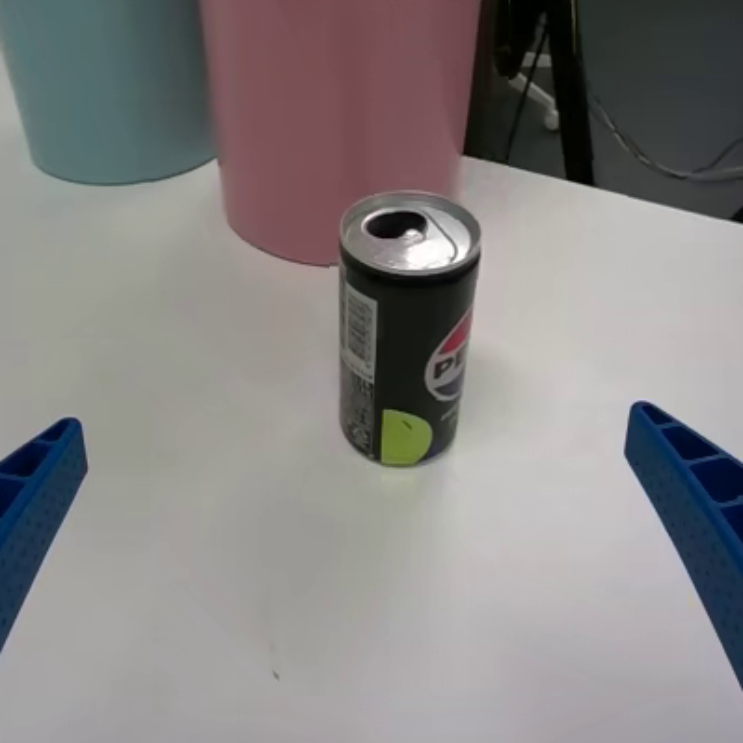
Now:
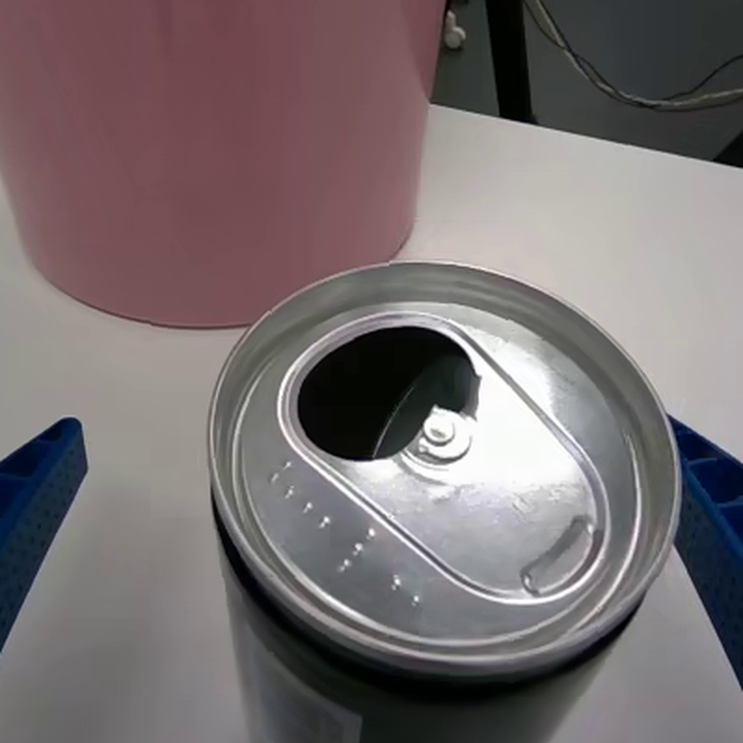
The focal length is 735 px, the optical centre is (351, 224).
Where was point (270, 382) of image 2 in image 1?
[360, 220]
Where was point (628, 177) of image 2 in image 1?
[595, 209]
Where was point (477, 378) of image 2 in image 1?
[427, 225]
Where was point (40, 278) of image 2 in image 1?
[237, 236]
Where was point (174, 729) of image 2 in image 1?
[305, 412]
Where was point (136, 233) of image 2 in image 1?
[298, 207]
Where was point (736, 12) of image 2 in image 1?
out of view
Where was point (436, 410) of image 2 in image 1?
[412, 231]
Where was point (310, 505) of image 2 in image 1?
[369, 246]
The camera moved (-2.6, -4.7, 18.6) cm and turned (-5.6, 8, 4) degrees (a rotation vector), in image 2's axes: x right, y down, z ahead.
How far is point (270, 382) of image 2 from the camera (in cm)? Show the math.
Match in image 1: (360, 220)
Lens distortion: small
With the camera's turn undone = (360, 220) rotated by (5.6, -8, -4) degrees = (254, 150)
Shift in y = 150 − 382 = -232 px
Pixels from centre = 150 − 224 = -74 px
Depth = (focal length × move down − pixels from centre × move ahead) ÷ shift = (735 × (-4.7) − (-74) × 18.6) ÷ (-232) = (-3454.5 − (-1376.4)) ÷ (-232) = -2078.1 ÷ (-232) = 9.0 cm
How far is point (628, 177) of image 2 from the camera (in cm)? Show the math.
Match in image 1: (595, 209)
Lens distortion: small
With the camera's turn undone = (595, 209) rotated by (5.6, -8, -4) degrees = (483, 125)
Shift in x = 483 − 628 = -145 px
Pixels from centre = 483 − 351 = 132 px
Depth = (focal length × move right − pixels from centre × move ahead) ÷ shift = (735 × (-2.6) − 132 × 18.6) ÷ (-145) = (-1911 − 2455.2) ÷ (-145) = -4366.2 ÷ (-145) = 30.1 cm
